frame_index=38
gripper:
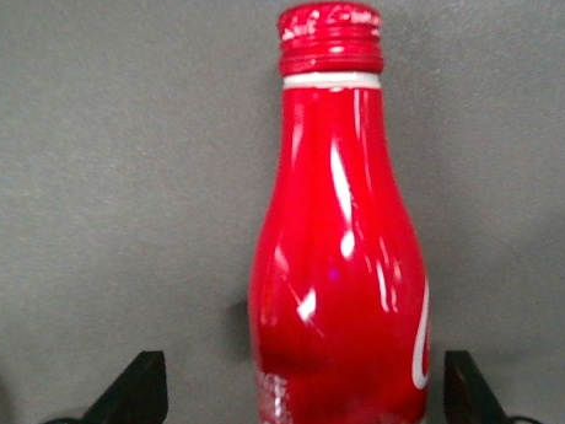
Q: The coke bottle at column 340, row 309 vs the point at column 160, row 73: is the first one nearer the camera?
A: yep
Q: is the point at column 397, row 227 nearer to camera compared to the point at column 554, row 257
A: yep
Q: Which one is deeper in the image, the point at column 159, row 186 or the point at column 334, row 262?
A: point at column 159, row 186
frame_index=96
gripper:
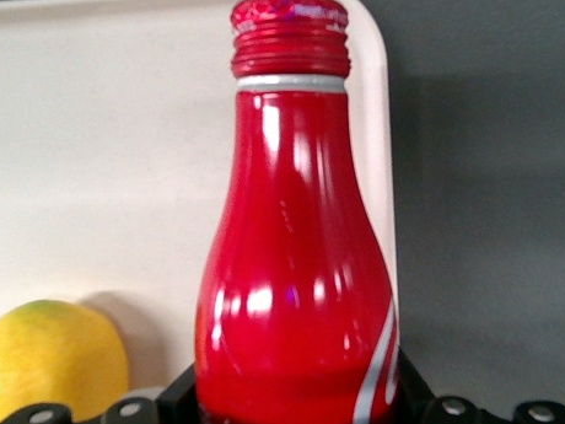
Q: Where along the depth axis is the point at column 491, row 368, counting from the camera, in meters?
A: 0.189
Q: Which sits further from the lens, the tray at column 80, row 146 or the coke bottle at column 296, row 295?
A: tray
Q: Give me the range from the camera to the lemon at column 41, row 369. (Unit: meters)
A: 0.166
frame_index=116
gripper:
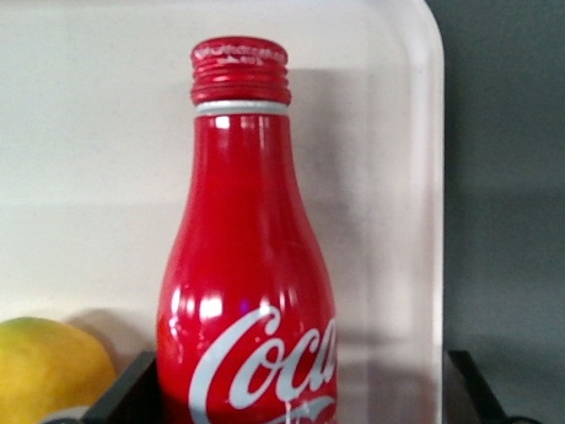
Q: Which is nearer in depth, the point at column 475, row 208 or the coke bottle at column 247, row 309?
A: coke bottle at column 247, row 309
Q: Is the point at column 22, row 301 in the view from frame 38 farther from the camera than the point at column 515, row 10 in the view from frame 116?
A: yep
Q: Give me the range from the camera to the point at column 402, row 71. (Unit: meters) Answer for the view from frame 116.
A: 0.162
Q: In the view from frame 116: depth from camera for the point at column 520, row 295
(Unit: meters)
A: 0.160
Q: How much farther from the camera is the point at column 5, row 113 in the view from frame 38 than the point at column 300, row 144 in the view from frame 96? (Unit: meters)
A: 0.068
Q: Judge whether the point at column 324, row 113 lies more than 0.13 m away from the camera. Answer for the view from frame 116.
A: yep
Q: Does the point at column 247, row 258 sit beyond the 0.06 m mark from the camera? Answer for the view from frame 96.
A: yep
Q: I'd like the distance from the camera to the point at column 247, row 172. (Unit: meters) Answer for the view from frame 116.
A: 0.127
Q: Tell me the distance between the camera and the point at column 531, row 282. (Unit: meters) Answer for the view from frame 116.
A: 0.160
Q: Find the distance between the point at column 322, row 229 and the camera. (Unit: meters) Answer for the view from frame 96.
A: 0.101
